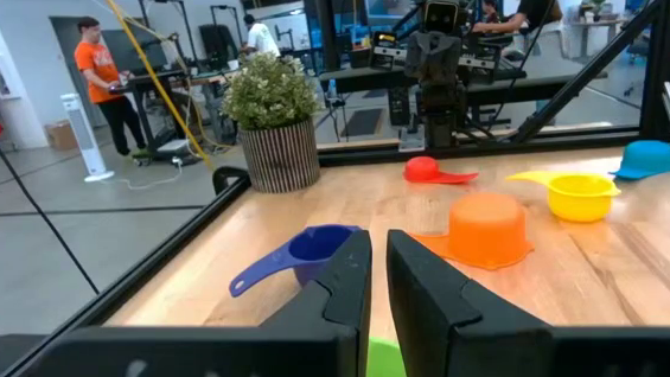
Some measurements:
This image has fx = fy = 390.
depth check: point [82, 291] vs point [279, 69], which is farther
point [82, 291]
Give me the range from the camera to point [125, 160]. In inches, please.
187.3in
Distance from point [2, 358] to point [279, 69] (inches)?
76.6in
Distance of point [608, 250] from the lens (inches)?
15.3in
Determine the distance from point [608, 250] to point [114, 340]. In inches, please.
18.5in
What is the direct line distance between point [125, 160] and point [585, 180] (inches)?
203.8in
